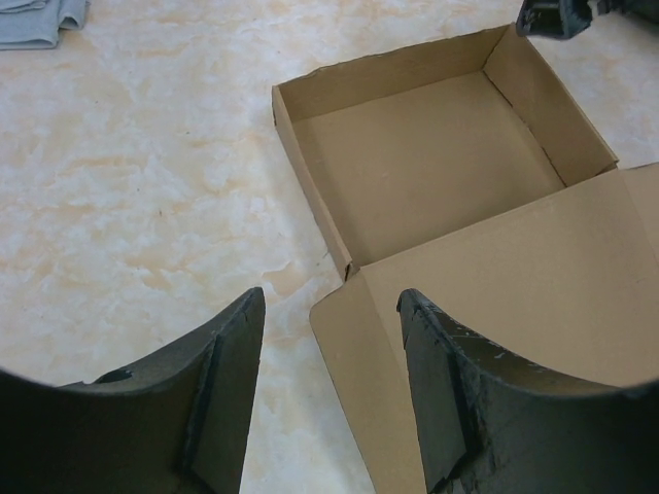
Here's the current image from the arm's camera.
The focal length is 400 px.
Prompt: Determine the left-right offset of the paper box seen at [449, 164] from the fingertips.
(1) right 11.4 cm
(2) left 11.4 cm
Response: 1

Prompt: Tell me how far into the scene the paper box sits, measured from the camera.
(1) 41.1 cm
(2) 83.3 cm
(3) 342.3 cm
(4) 168.9 cm
Response: 1

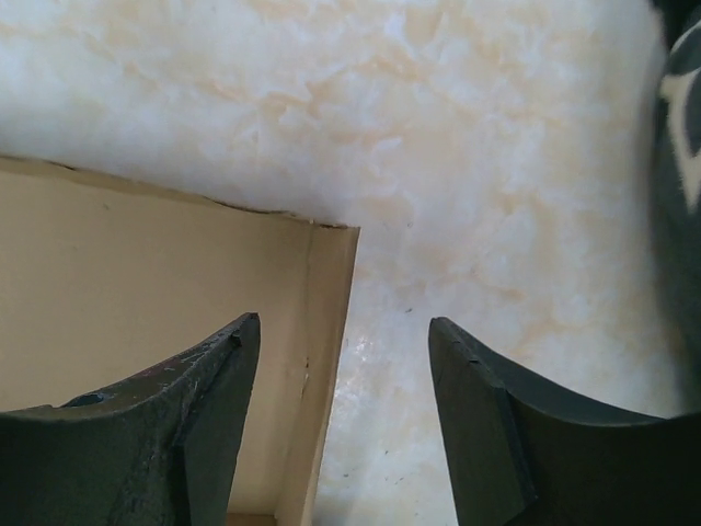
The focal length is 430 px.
Prompt: Determine the left-right offset of the paper box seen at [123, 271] from the fingertips.
(1) left 11.8 cm
(2) right 11.8 cm
Response: 1

Prompt: Tell me how far into the scene the paper box sits, measured from the camera.
(1) 42.6 cm
(2) 22.9 cm
Response: 2

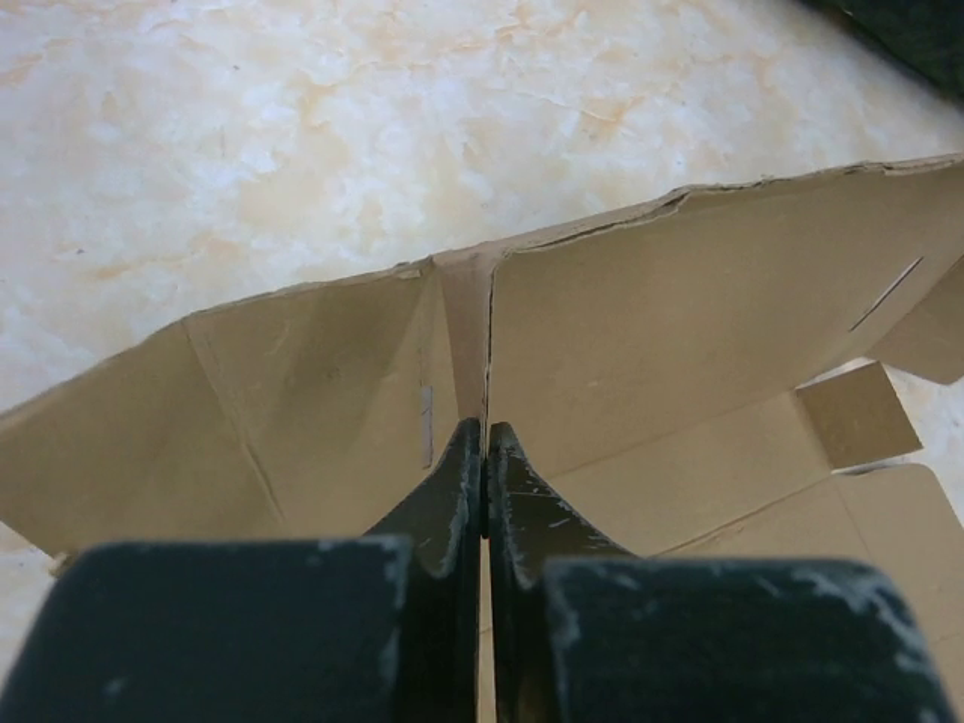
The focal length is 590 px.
Prompt: Determine the left-right offset of the paper box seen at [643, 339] from the fingertips.
(1) right 6.8 cm
(2) left 6.8 cm
Response: 1

Prompt: Tell me how far into the scene the paper box sits, measured from the camera.
(1) 14.4 cm
(2) 26.6 cm
(3) 48.8 cm
Response: 2

